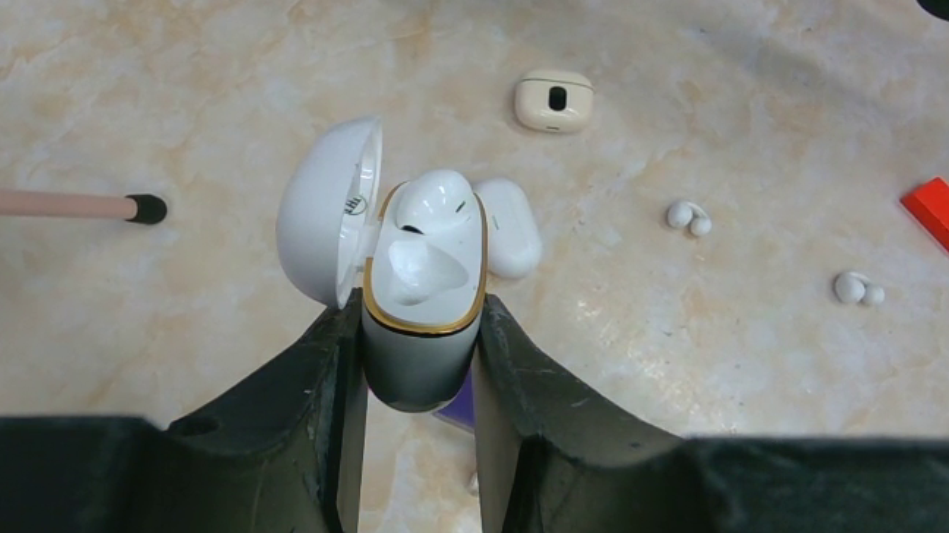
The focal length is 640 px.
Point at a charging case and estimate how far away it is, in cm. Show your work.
Position in the image: (344, 249)
Opposite edges: (314, 144), (471, 356)
Size in pixels = sqrt((471 - 314)^2 + (356 - 144)^2) = 264 px
True size ≈ 5.1 cm
Depth = focal length * true size / size in pixels = 640 * 5.1 / 264 = 12.4 cm
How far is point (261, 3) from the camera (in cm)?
48.7
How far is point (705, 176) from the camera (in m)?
0.44
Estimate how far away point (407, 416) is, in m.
0.38
